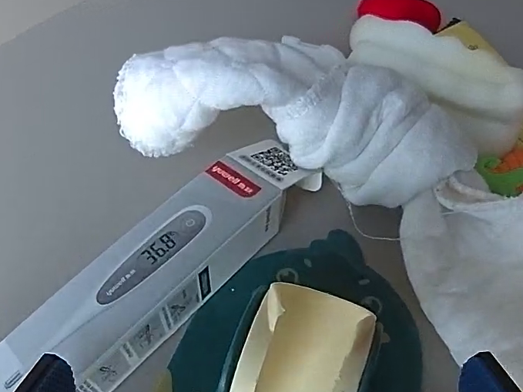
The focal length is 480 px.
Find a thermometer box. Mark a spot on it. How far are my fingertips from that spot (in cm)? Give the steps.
Where the fingertips would meet: pixel (268, 362), depth ≈ 13.1 cm
Thermometer box: pixel (129, 288), depth ≈ 13.0 cm
Forward = object depth − fingertip depth = 13.0 − 13.1 = -0.1 cm
Right of the fingertips ≈ -3.9 cm
Down from the fingertips ≈ -2.1 cm
Distance = √(forward² + right² + down²) = √((-0.1)² + (-3.9)² + (-2.1)²) = 4.4 cm
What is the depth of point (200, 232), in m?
0.142
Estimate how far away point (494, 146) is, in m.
0.178
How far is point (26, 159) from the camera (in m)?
0.192
